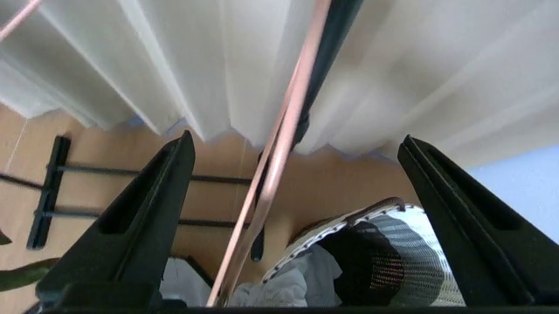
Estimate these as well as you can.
<question>The spot at (44, 115) — depth? Round it. Say it as you would aloud.</question>
<answer>ninety-eight centimetres</answer>
<question>Which is nearest the camera out of the spot at (74, 91) and the spot at (65, 155)?</question>
<answer>the spot at (74, 91)</answer>
<question>does the spot at (334, 208) sit further than 200 centimetres away from the lens
Yes or no?</question>
<answer>no</answer>
<question>What is the depth value of the spot at (73, 112)? Round it. Say it as you would aloud.</question>
<answer>ninety centimetres</answer>
<question>Work out how far the spot at (412, 240) is from the camera's viewpoint. Round it. Say it as you would aloud.</question>
<answer>eighty-five centimetres</answer>
<question>How far is the spot at (168, 135) from me, looking through this camera? Round it. Say it as you would aloud.</question>
<answer>one hundred five centimetres</answer>
